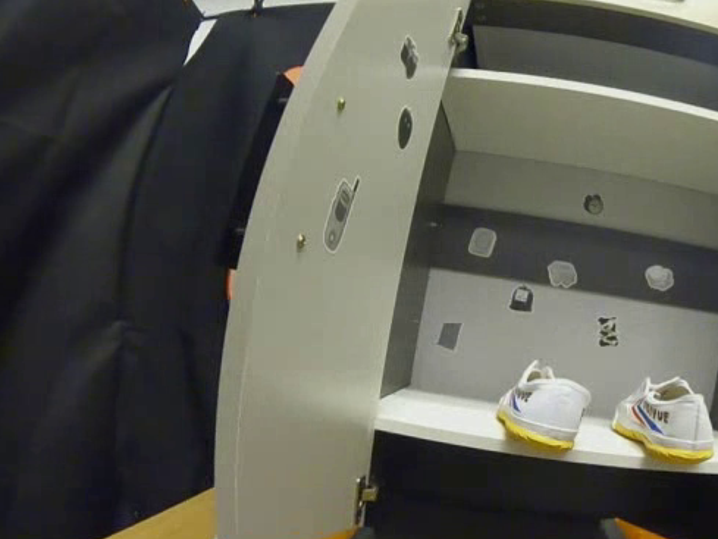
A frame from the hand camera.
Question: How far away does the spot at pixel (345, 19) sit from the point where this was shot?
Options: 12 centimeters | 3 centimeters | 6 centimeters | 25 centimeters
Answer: 25 centimeters

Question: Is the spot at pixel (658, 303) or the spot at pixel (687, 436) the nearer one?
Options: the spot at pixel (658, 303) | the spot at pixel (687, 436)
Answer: the spot at pixel (687, 436)

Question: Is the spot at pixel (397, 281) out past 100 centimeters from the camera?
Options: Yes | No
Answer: No

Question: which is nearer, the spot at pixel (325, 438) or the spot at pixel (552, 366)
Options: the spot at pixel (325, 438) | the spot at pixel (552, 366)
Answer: the spot at pixel (325, 438)

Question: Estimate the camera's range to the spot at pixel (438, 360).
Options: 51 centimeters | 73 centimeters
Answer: 73 centimeters

